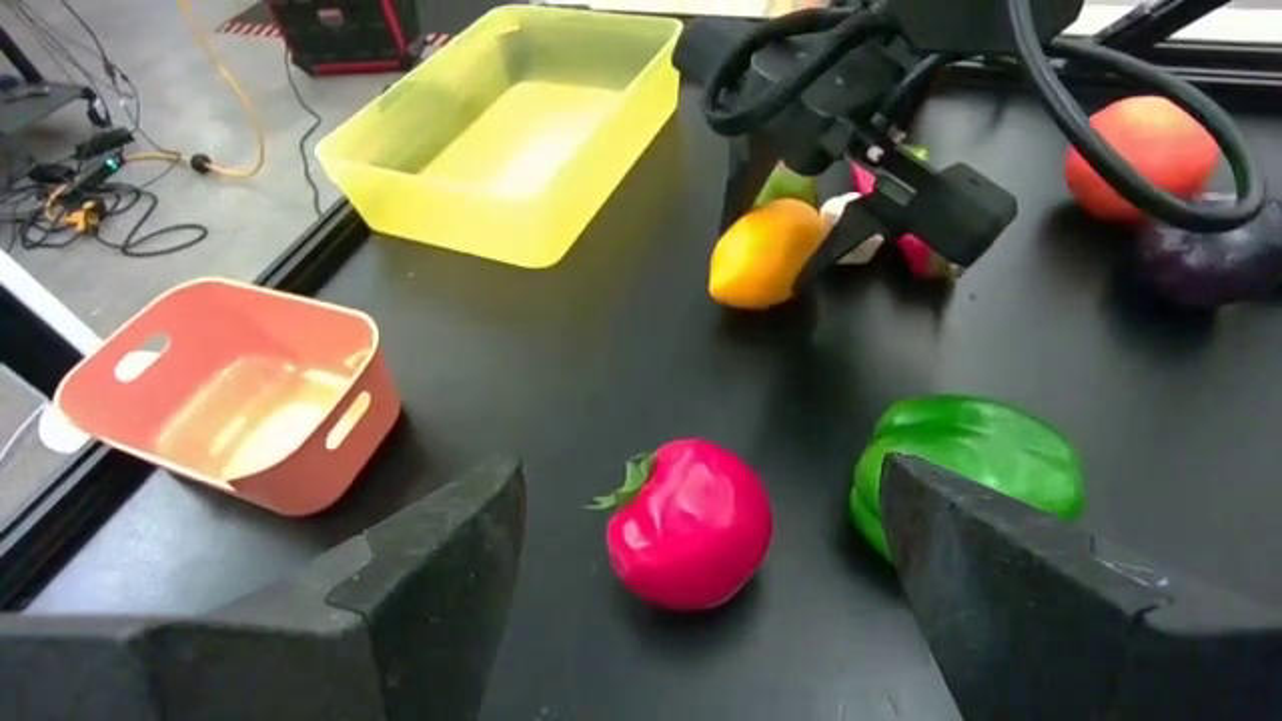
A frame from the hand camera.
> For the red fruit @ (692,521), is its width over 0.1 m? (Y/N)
N
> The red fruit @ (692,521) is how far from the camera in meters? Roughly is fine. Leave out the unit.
0.24
